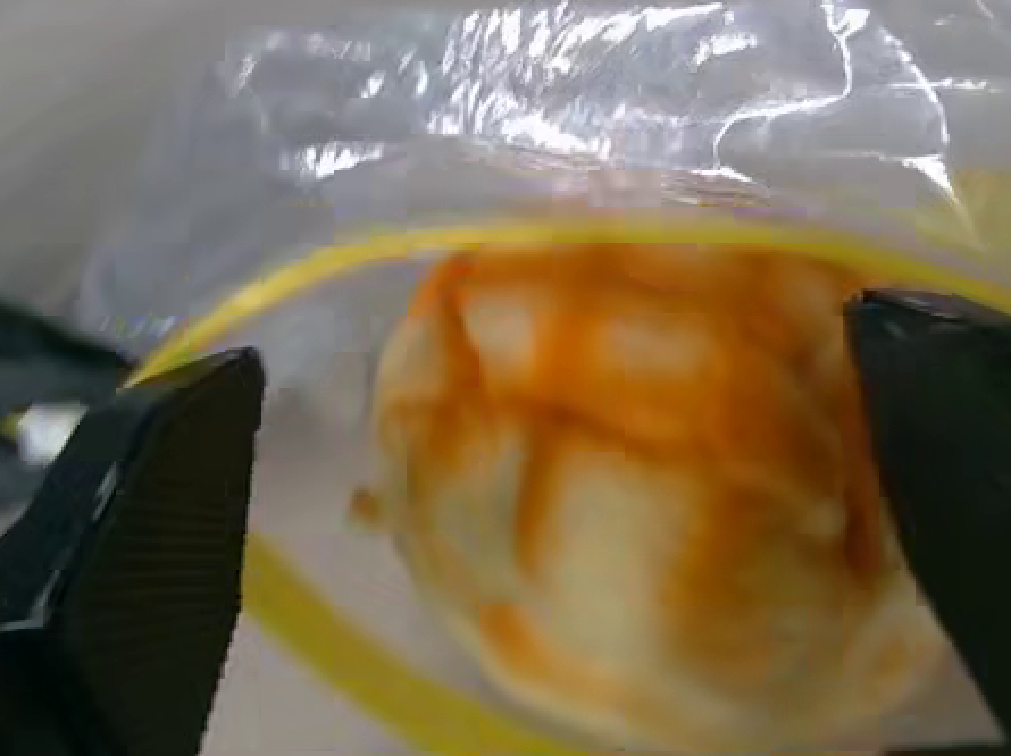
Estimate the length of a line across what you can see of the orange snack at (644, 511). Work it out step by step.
Actual size ~ 5.6 cm
Endpoints: (634, 246), (654, 748)
Apparent size = sqrt((654 - 634)**2 + (748 - 246)**2) = 502 px
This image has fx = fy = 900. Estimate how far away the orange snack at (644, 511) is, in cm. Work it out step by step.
Distance = focal length * actual size / apparent size = 900 * 5.6 / 502 = 10.0 cm
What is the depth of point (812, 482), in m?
0.091
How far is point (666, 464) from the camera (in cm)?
9.1
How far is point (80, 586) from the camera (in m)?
0.061
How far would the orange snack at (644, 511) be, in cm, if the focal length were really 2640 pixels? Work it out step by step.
Distance = focal length * actual size / apparent size = 2640 * 5.6 / 502 = 29.5 cm
